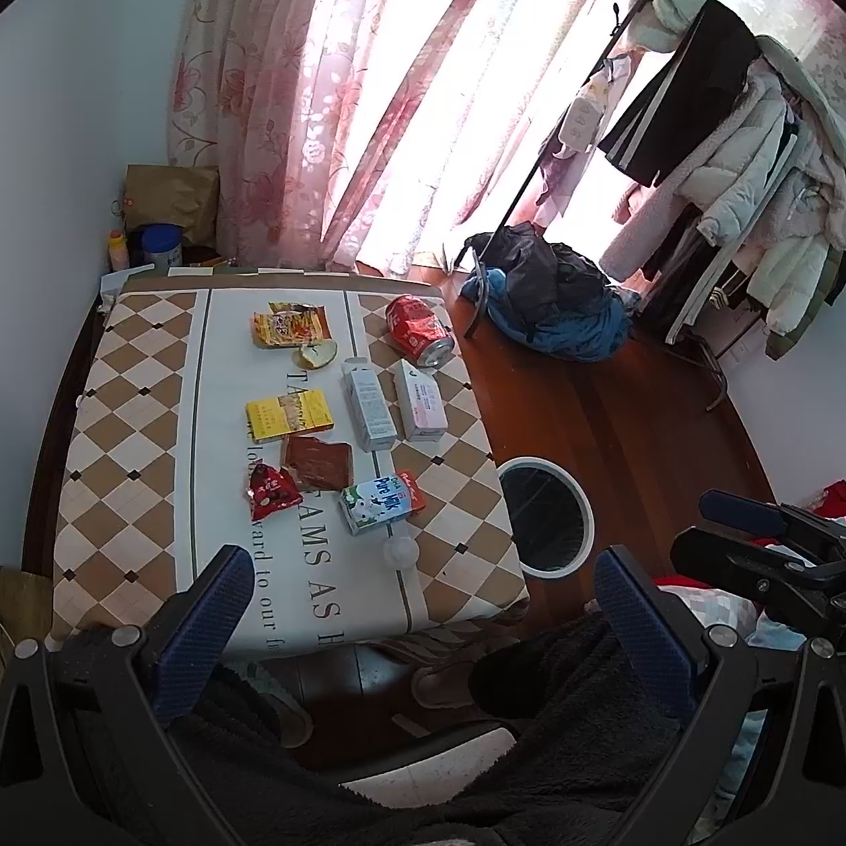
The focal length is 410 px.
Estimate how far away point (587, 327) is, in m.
1.32
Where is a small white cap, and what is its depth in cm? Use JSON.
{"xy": [400, 552], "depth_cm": 44.2}
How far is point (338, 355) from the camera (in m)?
0.59
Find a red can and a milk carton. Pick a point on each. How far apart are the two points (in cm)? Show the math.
Red can: pixel (419, 330), depth ≈ 58.8 cm
Milk carton: pixel (382, 503), depth ≈ 45.1 cm
Offset in the image plane ≈ 22.9 cm
Depth offset = 58.8 − 45.1 = 13.7 cm
Total distance = √(offset in the image plane² + depth offset²) = √(22.9² + 13.7²) = 26.7 cm
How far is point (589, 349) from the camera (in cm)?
135.1
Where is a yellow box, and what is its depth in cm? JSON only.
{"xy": [288, 414], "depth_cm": 49.6}
